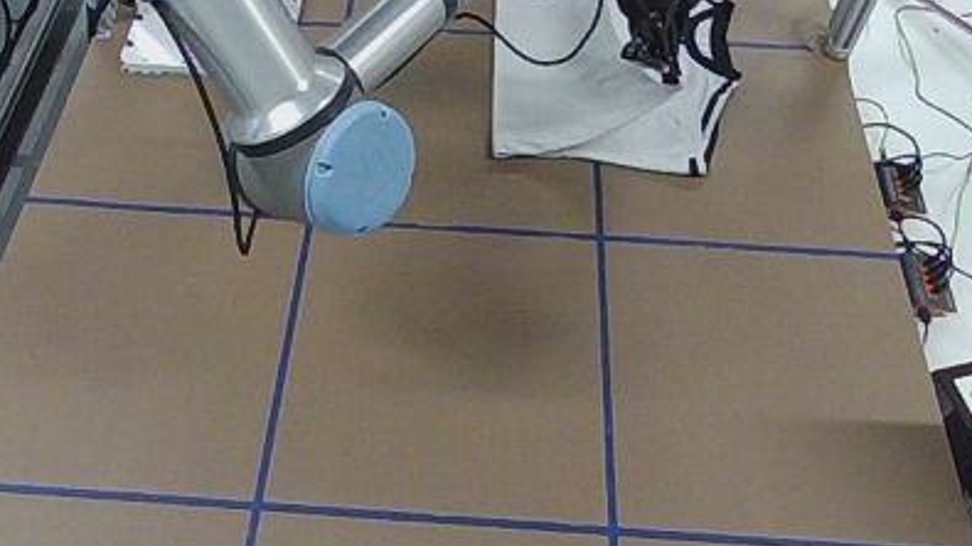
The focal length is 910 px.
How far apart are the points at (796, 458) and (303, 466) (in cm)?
57.2
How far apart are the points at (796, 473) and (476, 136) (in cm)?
62.9
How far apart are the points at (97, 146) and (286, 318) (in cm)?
42.0
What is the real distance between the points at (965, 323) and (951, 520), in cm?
37.8
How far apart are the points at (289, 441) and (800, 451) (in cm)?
59.9
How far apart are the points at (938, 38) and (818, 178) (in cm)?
55.7
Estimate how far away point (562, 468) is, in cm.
105.1
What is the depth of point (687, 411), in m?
1.091
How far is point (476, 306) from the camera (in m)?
1.176
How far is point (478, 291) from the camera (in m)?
1.187
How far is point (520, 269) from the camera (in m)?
1.209
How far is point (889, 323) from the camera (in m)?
1.162
